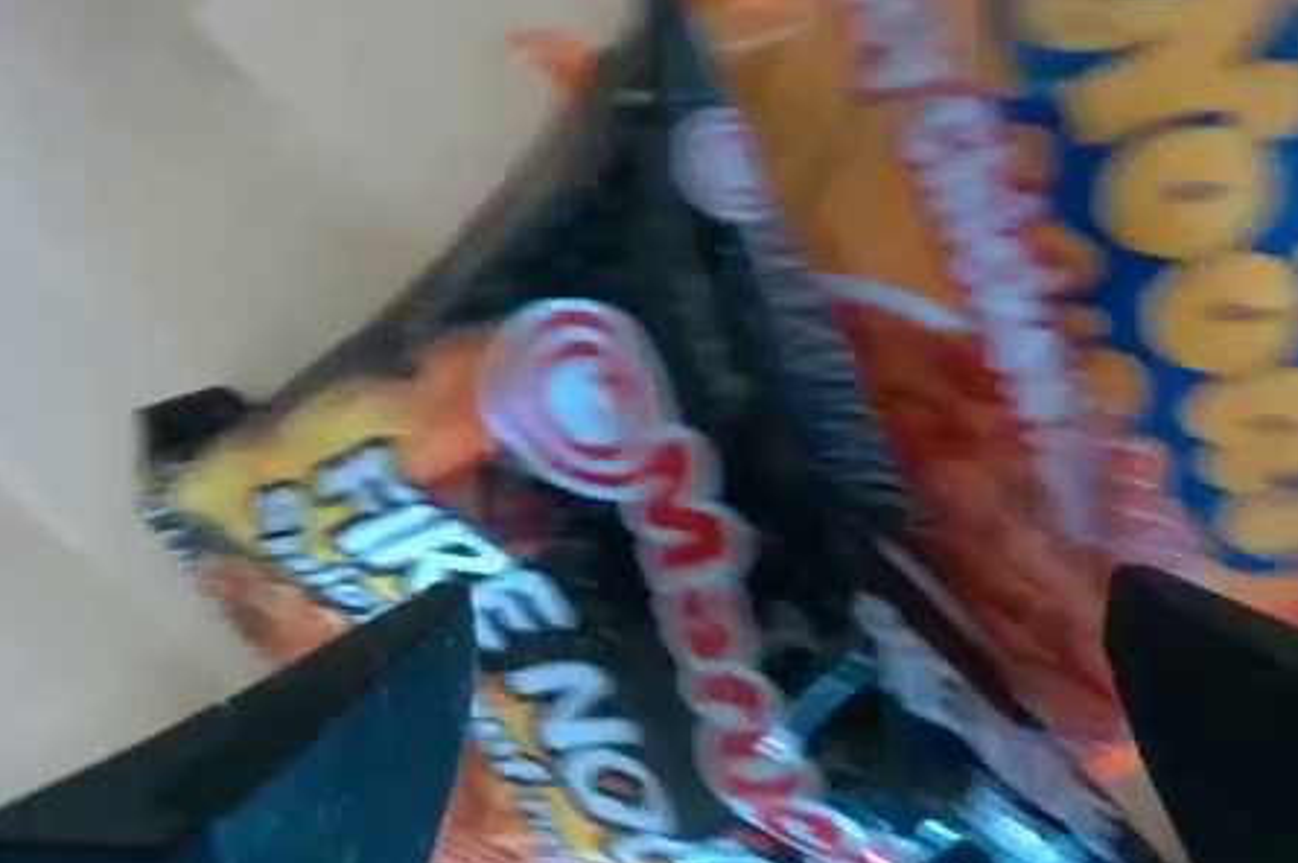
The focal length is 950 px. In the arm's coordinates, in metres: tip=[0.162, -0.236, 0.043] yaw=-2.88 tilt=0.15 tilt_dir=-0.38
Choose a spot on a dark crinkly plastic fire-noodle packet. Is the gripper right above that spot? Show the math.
Dark crinkly plastic fire-noodle packet: at (745, 823)
Where the gripper would land: (781, 635)
Gap right in the picture ≈ -0.003 m
Gap up in the picture ≈ -0.023 m
Picture right, in the arm's axes = (cos(yaw), sin(yaw)) = (cos(-2.88), sin(-2.88)) = (-0.966, -0.259)
Picture up, in the arm's axes = (-sin(yaw), cos(yaw)) = (0.259, -0.966)
Move = gap right · picture right + gap up · picture up = -0.003 · (-0.966, -0.259) + (-0.023) · (0.259, -0.966) = (-0.003, 0.023) m
Target = tip + move = (0.162, -0.236) + (-0.003, 0.023) = (0.159, -0.213) m
Distance to move = √((-0.003)² + 0.023²) = 0.023 m
Lined up (within 0.02 m)? 0.023 ≥ 0.02, so no
